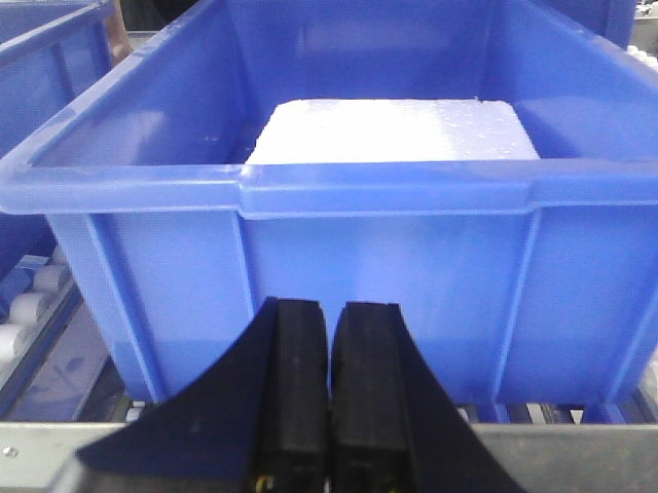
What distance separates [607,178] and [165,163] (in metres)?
0.294

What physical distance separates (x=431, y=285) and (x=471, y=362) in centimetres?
6.3

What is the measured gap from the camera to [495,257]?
24.4 cm

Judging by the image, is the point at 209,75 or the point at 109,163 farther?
the point at 209,75

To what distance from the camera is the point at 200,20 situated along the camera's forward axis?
503mm

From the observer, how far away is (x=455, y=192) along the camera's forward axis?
208 millimetres

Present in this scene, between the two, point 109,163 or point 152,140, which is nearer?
point 109,163

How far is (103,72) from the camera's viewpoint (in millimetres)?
573

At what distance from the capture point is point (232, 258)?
0.814 ft

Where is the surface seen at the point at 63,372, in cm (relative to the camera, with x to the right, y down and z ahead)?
(-17.0, 10.0, 34.1)

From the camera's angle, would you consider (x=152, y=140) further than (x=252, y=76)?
No

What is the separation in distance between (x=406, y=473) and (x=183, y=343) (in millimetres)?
236

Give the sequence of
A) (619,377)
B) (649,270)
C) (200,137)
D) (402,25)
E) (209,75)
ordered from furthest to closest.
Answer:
(402,25) → (209,75) → (200,137) → (619,377) → (649,270)

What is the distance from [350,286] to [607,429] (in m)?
0.162

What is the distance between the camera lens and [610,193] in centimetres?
20.7

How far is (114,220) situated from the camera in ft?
0.782

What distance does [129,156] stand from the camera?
0.324m

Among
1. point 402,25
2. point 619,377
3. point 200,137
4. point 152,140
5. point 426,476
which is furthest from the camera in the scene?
point 402,25

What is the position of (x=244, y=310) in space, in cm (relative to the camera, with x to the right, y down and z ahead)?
(-3.9, 4.6, 26.9)

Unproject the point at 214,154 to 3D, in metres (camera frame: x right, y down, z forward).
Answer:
(-0.107, -0.072, 0.527)

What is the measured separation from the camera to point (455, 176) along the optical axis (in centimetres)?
21.0

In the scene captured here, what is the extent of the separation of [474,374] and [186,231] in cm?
18.0

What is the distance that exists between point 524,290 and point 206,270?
0.161 meters
